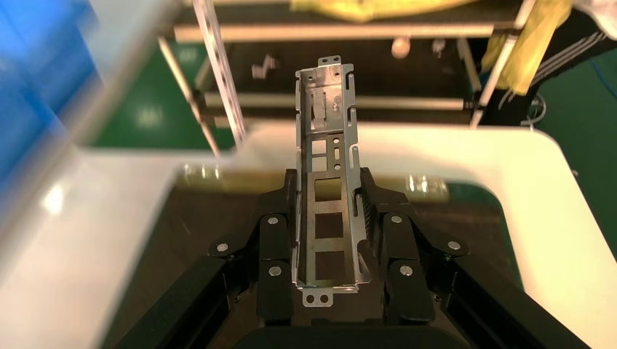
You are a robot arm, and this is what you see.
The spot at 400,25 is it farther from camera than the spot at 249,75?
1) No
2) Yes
1
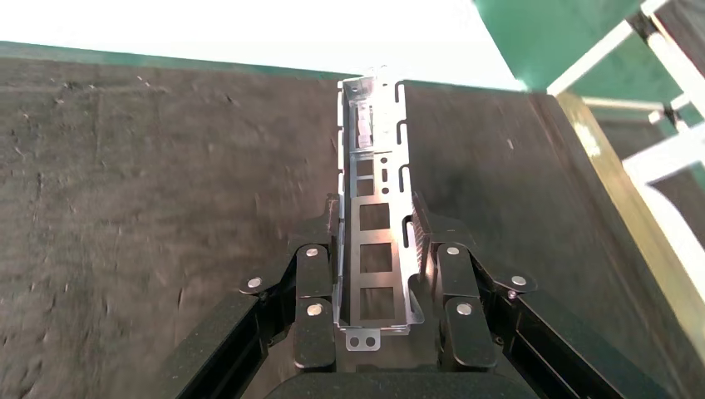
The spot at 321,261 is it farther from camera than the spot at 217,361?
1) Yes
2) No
1
